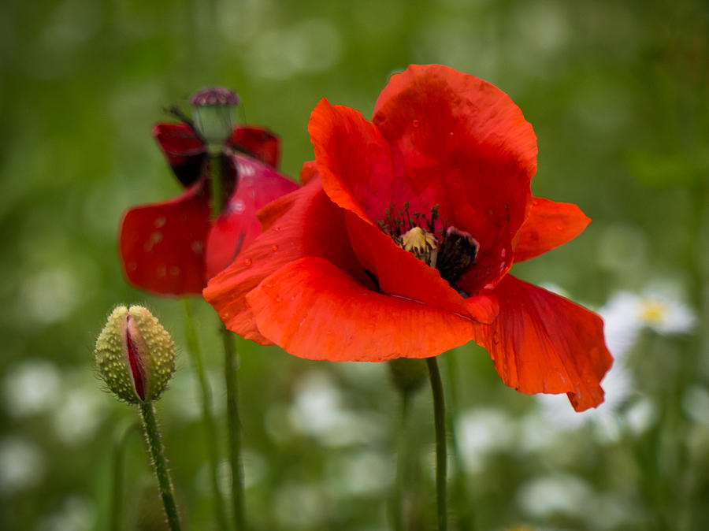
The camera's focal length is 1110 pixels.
what is distance of the red petal at 349,317 to the camera
In centimetres, please. Digits only. 19.5
Work out how far the red poppy flower at 418,244 is from the camera's viewpoint. In centimetres, please. Digits only. 22.8
I need to know: is the thin stalk at 402,466 nearer the camera than the point at 665,167 is? Answer yes or no. Yes.
Tell me the distance from the viewpoint to the point at 506,342. In centimetres, please. Digits only. 20.7
From where this photo was taken, how far away is the green stem at 234,428 (centimetres)? Digits only. 24.1
distance camera the dark flower center
In centimetres, please. Digits only. 23.2
Straight-line distance, the red petal at 349,317 to the red poppy flower at 418,244 (centimetres)? Digits only. 3.8
Give me the depth of the point at 486,142. In centimetres, please. Digits only. 22.6
